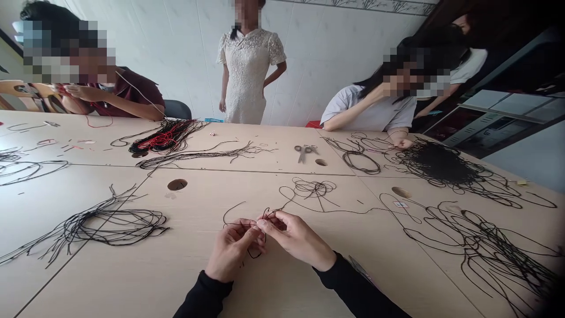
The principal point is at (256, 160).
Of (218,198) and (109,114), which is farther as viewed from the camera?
(109,114)

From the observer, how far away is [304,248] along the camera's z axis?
21.3 cm

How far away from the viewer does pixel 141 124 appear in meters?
0.756

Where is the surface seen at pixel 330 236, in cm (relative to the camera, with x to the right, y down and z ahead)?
(16.7, 22.8, 31.5)

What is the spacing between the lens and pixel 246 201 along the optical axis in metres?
0.380

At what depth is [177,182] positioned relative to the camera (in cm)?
42.5

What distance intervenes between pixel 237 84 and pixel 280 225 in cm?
115.0

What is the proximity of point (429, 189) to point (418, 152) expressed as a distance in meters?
0.336

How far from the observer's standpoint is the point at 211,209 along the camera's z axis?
0.356 m

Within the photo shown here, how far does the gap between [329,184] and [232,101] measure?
106.4 cm

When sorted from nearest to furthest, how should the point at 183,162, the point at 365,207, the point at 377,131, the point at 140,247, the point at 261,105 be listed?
the point at 140,247 → the point at 365,207 → the point at 183,162 → the point at 377,131 → the point at 261,105

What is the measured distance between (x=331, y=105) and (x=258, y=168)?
0.680m

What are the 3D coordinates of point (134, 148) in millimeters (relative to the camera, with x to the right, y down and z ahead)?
(-489, -60, 561)

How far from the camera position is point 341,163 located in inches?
22.30

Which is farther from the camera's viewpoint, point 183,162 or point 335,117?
point 335,117

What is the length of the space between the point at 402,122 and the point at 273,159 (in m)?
0.868

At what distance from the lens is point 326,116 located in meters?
0.805

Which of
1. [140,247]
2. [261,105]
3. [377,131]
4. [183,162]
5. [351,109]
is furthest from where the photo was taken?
[261,105]

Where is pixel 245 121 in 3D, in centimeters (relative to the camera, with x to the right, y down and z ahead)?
(-9.4, -46.4, 127.6)

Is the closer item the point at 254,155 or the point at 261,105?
the point at 254,155

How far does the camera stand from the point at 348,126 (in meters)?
0.862

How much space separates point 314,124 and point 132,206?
172.0 cm

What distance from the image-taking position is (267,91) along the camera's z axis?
1732 millimetres
